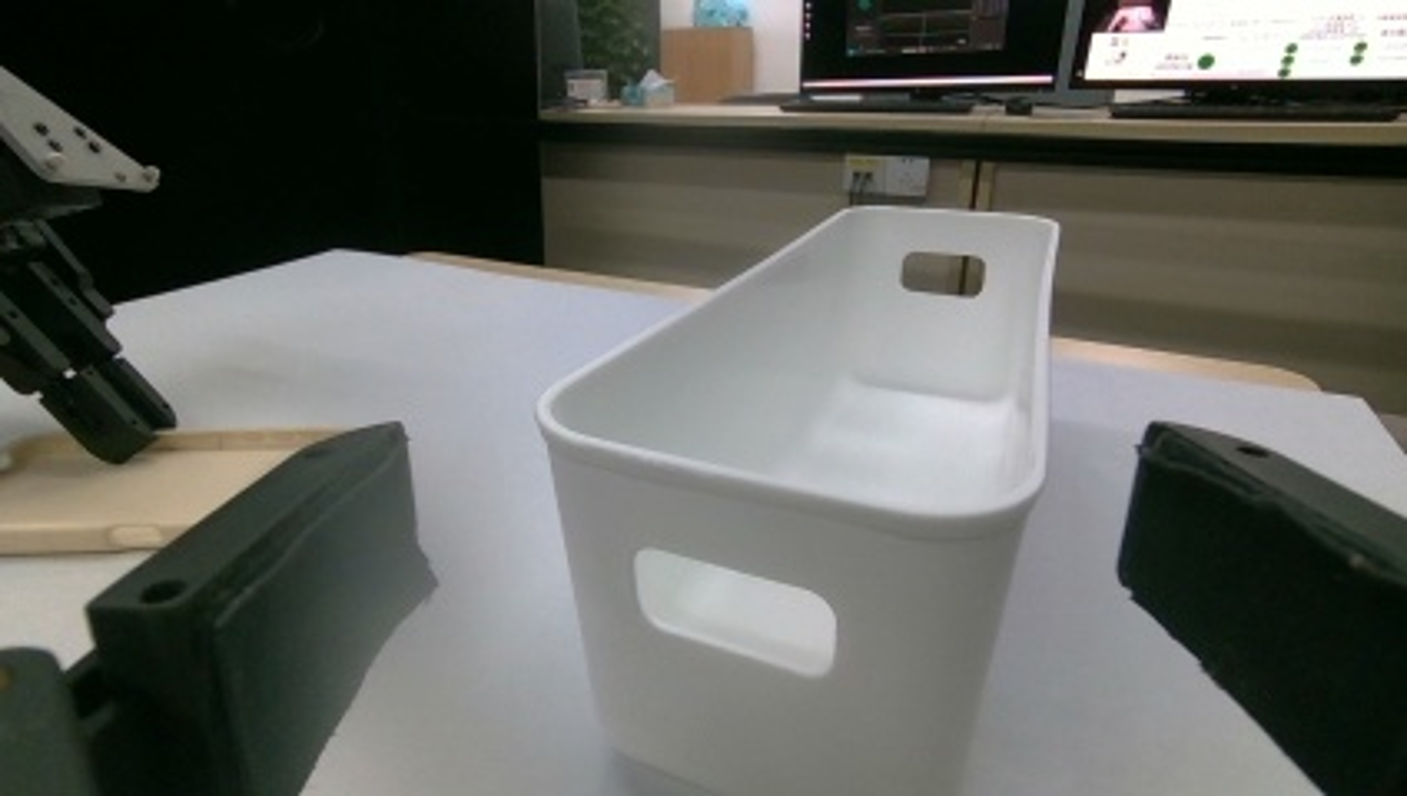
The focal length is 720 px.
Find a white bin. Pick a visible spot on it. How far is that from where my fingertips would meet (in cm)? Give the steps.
Where the fingertips would meet: pixel (759, 438), depth ≈ 11.2 cm
White bin: pixel (798, 442), depth ≈ 32.5 cm
Ahead = object depth − fingertip depth = 32.5 − 11.2 = 21.3 cm
Right of the fingertips ≈ 3.4 cm
Down from the fingertips ≈ 1.4 cm
Distance = √(ahead² + right² + down²) = √(21.3² + 3.4² + 1.4²) = 21.6 cm
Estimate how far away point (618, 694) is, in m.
0.17
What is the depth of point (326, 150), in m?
1.57
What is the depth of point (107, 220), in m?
1.22
